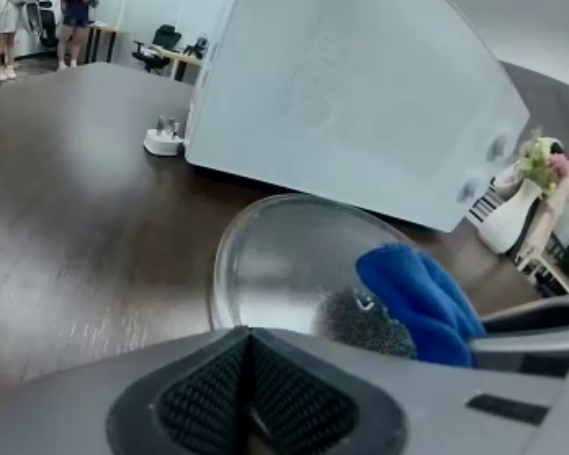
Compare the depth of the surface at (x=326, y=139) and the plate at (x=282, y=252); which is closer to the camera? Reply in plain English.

For the surface at (x=326, y=139) versus the plate at (x=282, y=252), closer to the camera is the plate at (x=282, y=252).

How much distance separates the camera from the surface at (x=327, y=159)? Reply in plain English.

The estimated depth of the surface at (x=327, y=159) from the camera is 24.2 centimetres.

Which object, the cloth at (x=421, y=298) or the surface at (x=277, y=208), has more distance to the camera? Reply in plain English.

Between the surface at (x=277, y=208) and the cloth at (x=421, y=298), the one that lies farther from the camera is the surface at (x=277, y=208).

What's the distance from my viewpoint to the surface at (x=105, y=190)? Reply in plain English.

From the lens, the surface at (x=105, y=190) is about 15.8 centimetres away.

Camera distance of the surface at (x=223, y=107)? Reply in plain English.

The camera depth at the surface at (x=223, y=107) is 17.8 centimetres.

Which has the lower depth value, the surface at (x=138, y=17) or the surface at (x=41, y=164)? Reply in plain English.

Looking at the surface at (x=138, y=17) and the surface at (x=41, y=164), the camera sits closer to the surface at (x=41, y=164).

